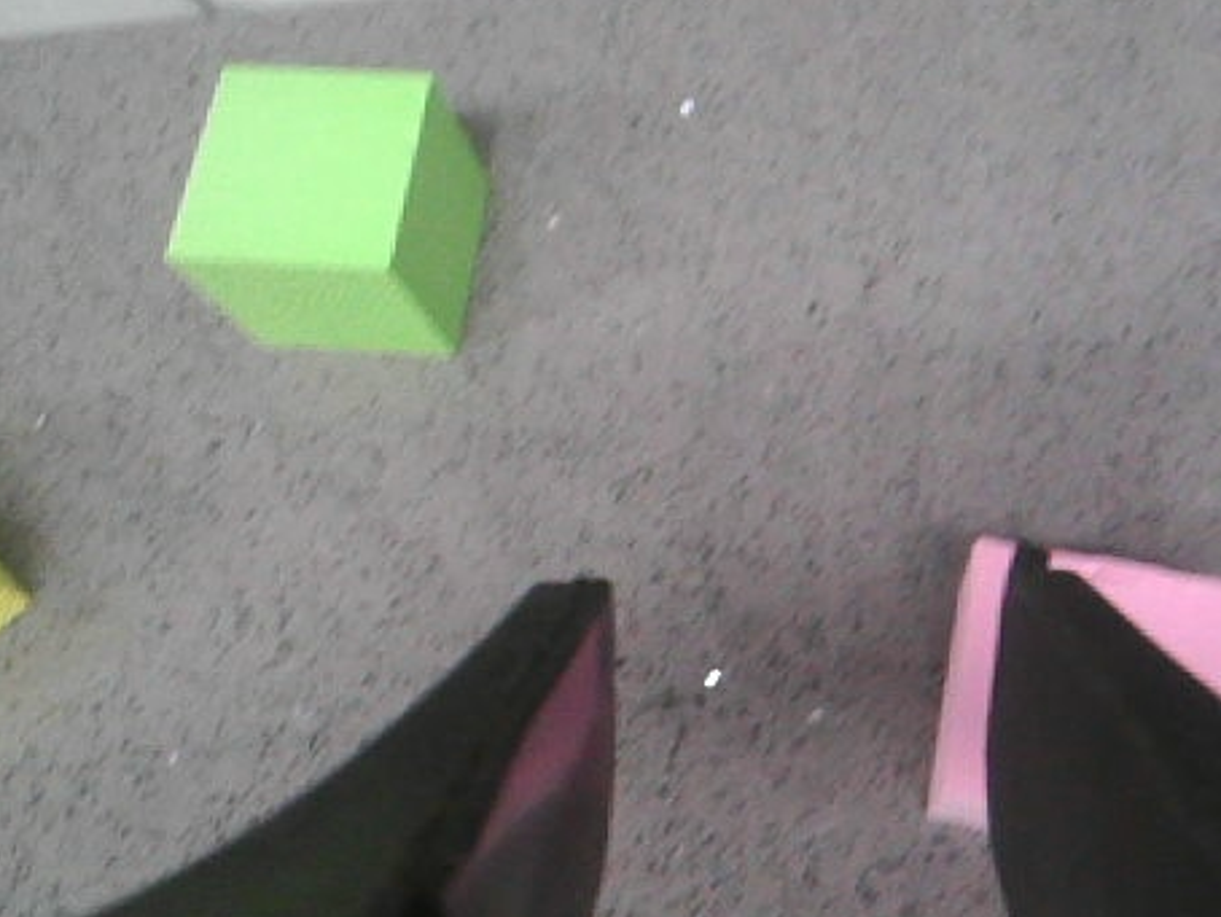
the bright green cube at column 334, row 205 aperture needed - 83 mm
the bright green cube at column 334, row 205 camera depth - 349 mm
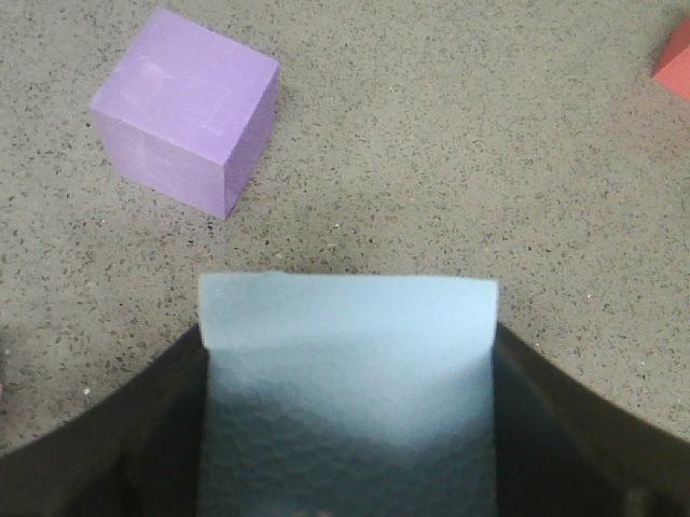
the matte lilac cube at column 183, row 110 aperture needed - 78 mm
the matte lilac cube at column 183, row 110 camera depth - 221 mm
